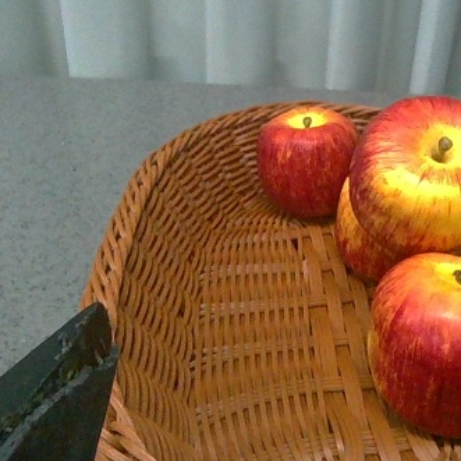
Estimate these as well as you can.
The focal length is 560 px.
Query: Tell me the horizontal and vertical moves to align the end effector with the apple basket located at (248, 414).
A) left: 2.4 centimeters, then down: 13.8 centimeters
B) right: 2.4 centimeters, then up: 13.8 centimeters
C) left: 2.4 centimeters, then up: 13.8 centimeters
D) right: 2.4 centimeters, then down: 13.8 centimeters
Result: A)
Query: With 6 centimeters more along my pointing direction, would I still be short of the apple basket?
A) Yes
B) No
Result: A)
